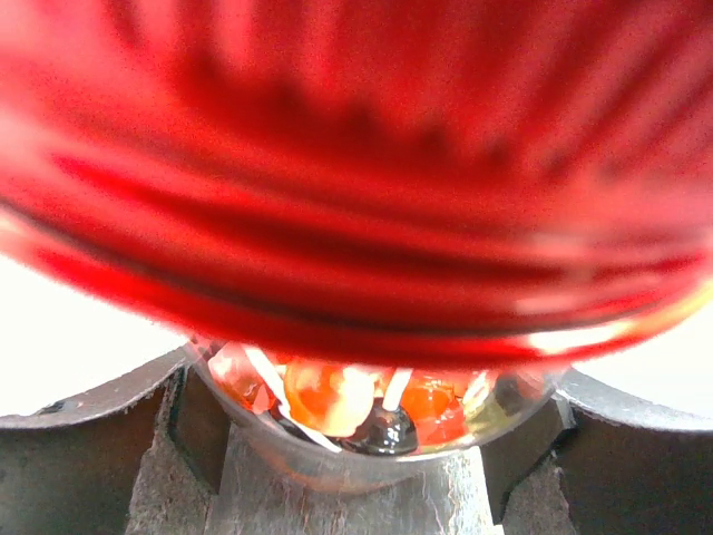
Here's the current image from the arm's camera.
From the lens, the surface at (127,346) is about 14.9 centimetres away.
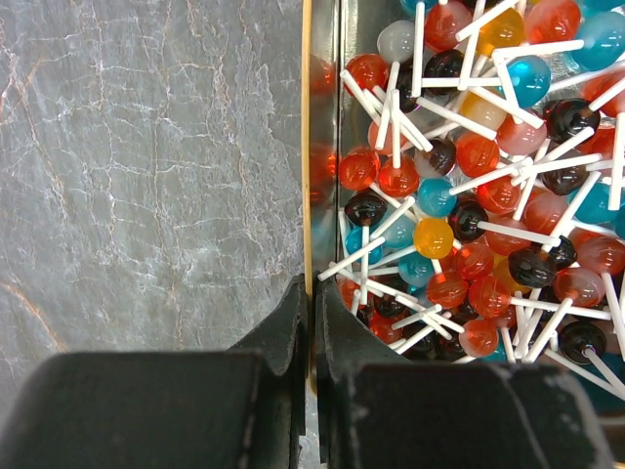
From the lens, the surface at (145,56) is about 17.7 centimetres away.
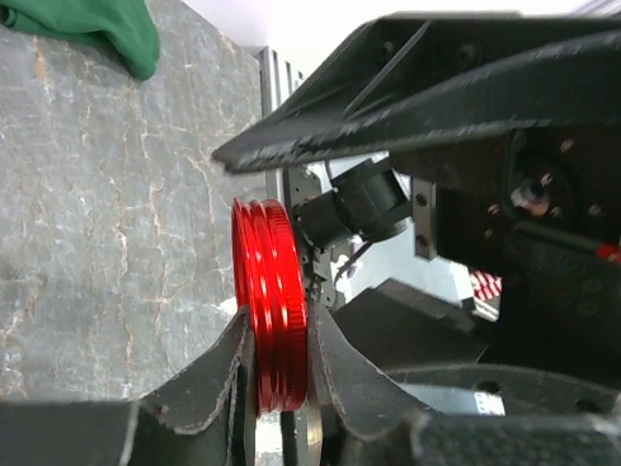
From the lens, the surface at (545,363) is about 17.1 centimetres away.
